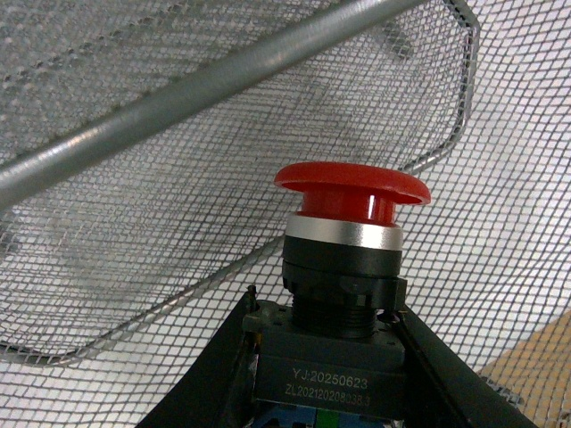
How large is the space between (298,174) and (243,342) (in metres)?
0.040

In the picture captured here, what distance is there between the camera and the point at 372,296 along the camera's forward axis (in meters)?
0.076

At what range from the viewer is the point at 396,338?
8.2cm

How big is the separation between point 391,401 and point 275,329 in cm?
2.8

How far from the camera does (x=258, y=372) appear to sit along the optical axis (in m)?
0.075

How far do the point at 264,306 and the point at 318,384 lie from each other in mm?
24

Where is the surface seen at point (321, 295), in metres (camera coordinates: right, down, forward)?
(0.008, 0.017, 0.077)

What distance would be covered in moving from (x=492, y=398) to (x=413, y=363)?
0.64 inches

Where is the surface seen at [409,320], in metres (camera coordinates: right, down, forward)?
(0.030, 0.024, 0.086)

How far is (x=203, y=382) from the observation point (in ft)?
0.217

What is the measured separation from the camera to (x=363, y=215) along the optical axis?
0.079 m

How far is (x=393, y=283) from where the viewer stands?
3.10 inches

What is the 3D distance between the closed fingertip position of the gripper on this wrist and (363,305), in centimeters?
2.7

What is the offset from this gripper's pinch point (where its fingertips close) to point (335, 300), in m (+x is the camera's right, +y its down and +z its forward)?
(0.002, -0.004, -0.026)

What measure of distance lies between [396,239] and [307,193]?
2.3 centimetres

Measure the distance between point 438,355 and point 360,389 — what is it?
0.018 metres

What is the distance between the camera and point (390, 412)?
0.072m

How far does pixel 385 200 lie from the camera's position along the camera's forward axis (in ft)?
0.267

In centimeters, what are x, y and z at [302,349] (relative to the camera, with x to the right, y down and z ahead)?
(0.4, 2.7, 7.5)

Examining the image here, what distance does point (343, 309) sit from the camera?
77mm
